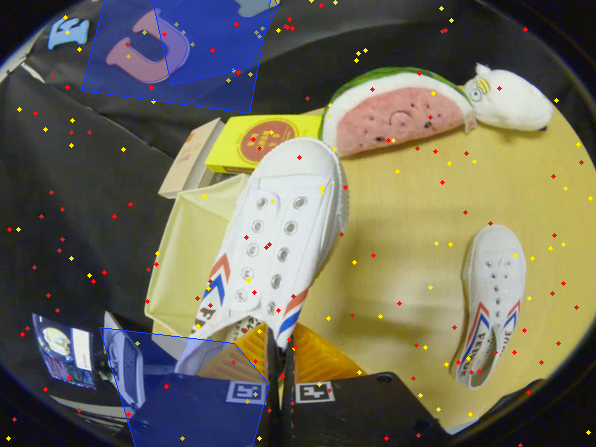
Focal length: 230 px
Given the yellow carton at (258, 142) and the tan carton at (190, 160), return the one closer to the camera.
yellow carton
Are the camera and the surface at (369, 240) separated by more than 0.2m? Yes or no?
yes
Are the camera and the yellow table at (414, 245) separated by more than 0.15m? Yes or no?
yes
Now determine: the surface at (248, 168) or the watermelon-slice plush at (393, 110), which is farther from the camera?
surface at (248, 168)
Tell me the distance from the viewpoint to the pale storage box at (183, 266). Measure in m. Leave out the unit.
0.397
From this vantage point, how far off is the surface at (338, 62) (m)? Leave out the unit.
0.443
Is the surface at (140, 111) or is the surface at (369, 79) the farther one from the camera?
surface at (140, 111)
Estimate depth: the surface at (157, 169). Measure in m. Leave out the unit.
0.876
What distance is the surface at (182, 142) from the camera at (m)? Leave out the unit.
0.820
